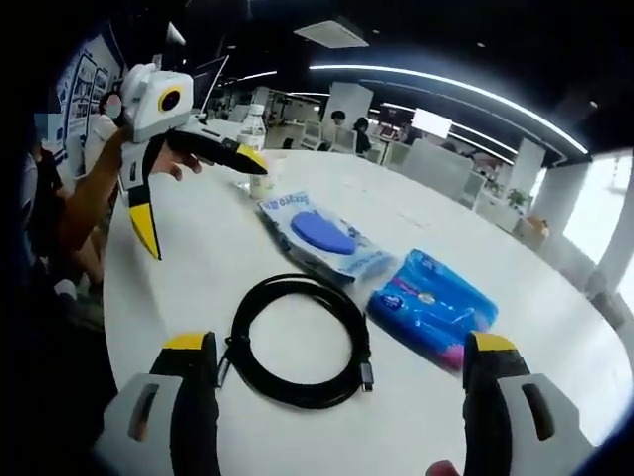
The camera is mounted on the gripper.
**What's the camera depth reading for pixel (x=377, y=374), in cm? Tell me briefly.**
14.7 centimeters or so.

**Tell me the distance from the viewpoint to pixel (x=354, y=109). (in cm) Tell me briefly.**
Roughly 428.5 centimeters from the viewpoint.

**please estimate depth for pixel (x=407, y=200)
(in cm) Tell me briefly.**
60.7 centimeters.

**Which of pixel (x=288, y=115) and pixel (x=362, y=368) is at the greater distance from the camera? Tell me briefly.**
It would be pixel (x=288, y=115).

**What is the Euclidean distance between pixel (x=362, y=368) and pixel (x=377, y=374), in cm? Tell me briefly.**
My estimate is 2.6 centimeters.

